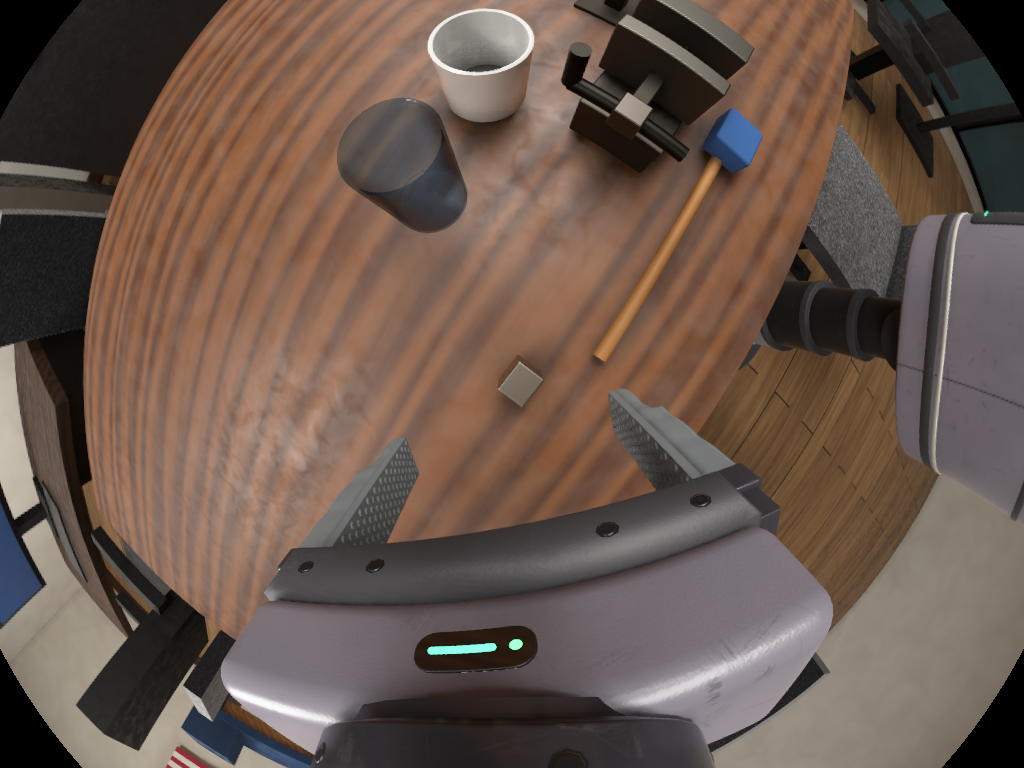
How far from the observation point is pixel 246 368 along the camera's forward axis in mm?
346

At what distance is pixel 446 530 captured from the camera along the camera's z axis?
1.316ft

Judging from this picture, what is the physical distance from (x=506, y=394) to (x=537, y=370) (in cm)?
4.3

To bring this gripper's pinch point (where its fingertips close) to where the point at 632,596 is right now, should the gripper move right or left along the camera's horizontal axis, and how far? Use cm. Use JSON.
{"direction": "right", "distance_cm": 2.0}

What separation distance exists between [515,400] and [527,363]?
3.9 centimetres

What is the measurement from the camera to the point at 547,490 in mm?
389

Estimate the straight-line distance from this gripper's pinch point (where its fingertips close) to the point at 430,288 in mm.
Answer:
209

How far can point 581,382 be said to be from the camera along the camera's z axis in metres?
0.36

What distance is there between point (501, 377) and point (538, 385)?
0.140ft

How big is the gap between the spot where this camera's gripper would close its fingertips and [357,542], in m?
0.10

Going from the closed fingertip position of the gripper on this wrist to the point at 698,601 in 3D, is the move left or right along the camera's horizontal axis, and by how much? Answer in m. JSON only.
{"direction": "right", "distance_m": 0.029}

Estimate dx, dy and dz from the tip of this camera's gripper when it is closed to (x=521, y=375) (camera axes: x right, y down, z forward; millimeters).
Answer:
(10, -35, 131)

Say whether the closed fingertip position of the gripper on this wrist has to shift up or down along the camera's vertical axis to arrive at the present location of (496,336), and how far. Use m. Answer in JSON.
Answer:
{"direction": "up", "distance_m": 0.075}

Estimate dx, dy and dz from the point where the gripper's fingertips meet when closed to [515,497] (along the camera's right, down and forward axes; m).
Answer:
(0.005, 0.105, 0.207)

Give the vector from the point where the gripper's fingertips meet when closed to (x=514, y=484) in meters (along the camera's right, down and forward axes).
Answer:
(0.004, 0.087, 0.202)

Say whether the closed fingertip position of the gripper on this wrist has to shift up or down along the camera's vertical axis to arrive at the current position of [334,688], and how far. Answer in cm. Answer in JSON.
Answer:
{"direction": "down", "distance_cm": 1.9}

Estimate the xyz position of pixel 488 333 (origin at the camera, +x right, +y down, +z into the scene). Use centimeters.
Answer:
(-2.4, -5.1, 34.5)

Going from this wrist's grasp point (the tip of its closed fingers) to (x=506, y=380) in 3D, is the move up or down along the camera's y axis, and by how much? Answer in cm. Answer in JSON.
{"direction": "up", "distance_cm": 3.1}

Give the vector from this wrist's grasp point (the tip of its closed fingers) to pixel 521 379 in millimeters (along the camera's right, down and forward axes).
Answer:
(10, -32, 132)

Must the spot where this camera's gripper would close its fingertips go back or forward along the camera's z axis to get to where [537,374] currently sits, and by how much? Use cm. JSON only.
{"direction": "forward", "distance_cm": 13.2}
